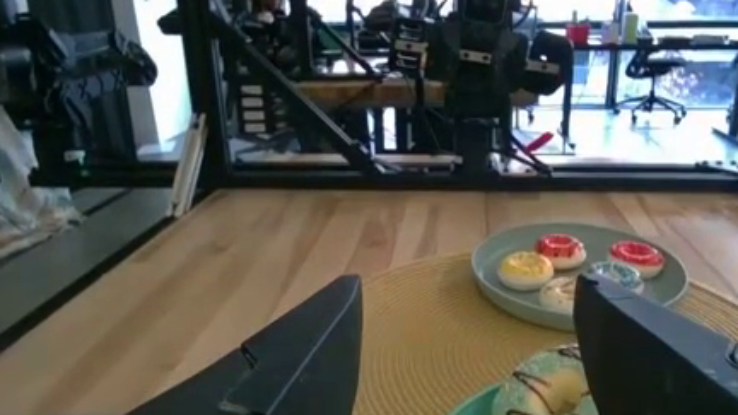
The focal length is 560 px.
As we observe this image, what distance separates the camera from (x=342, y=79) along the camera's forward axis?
6.587 ft

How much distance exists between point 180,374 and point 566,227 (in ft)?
1.264

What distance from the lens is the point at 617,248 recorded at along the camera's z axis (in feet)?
1.624

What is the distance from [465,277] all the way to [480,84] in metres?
0.204

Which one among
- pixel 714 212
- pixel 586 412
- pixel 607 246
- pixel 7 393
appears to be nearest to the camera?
pixel 586 412

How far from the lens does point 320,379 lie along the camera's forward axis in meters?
0.075

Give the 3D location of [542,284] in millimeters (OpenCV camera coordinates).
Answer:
(148, 65, 459)

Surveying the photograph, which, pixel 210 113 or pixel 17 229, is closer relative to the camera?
pixel 210 113

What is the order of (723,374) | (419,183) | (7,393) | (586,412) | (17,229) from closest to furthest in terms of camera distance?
1. (723,374)
2. (586,412)
3. (7,393)
4. (419,183)
5. (17,229)

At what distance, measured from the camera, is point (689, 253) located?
532 millimetres

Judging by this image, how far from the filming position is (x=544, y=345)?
39.8 cm

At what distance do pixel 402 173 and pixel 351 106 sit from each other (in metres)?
1.176

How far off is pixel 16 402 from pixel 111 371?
0.056 m

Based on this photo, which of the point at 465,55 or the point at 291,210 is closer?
the point at 465,55

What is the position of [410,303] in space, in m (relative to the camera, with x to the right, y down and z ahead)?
(0.037, 0.081, 0.471)

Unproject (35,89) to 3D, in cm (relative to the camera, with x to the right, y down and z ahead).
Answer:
(-44.3, -15.7, 78.7)

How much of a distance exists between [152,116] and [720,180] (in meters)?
3.519

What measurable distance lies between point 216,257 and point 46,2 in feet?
11.181

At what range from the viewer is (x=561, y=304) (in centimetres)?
41.4

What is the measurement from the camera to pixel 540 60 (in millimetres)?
564

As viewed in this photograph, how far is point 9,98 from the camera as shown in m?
0.750

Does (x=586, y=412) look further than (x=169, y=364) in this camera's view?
No

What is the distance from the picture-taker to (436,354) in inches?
15.73
